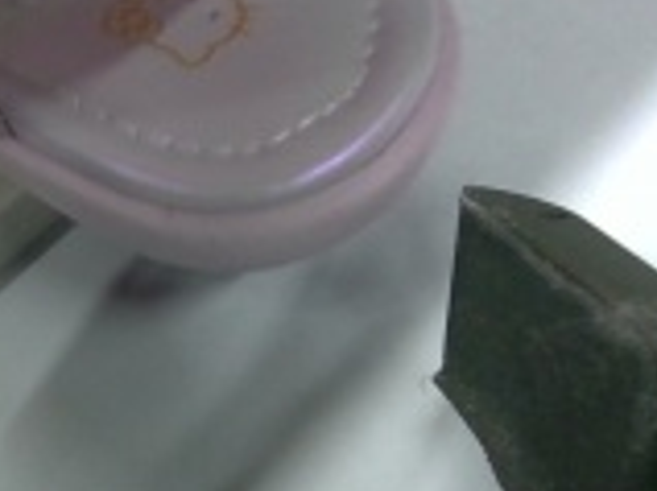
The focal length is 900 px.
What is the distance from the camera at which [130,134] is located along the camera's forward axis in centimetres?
8.4

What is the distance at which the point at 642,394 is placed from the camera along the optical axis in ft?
0.24

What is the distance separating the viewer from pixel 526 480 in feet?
0.29

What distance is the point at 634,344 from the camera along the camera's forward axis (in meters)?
0.07

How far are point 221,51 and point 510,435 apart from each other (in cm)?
4.6

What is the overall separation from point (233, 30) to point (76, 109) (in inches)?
0.72

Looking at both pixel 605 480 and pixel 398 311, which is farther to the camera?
pixel 398 311

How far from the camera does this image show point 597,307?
0.08 metres

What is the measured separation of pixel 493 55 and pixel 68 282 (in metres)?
0.07

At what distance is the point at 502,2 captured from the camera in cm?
14.6

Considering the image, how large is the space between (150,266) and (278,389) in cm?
2.5

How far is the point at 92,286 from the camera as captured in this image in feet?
0.40

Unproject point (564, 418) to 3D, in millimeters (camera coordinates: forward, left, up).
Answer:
(82, -19, -14)

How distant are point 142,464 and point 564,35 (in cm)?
8.9

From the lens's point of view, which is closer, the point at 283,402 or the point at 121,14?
the point at 121,14

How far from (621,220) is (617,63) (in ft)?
0.09

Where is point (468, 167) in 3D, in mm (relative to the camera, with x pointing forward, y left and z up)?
(133, -19, 11)

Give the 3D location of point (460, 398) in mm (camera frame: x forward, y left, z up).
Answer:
(108, -14, -17)

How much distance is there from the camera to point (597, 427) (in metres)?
0.08

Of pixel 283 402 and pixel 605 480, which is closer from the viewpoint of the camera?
pixel 605 480

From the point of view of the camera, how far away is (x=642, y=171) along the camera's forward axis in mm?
134
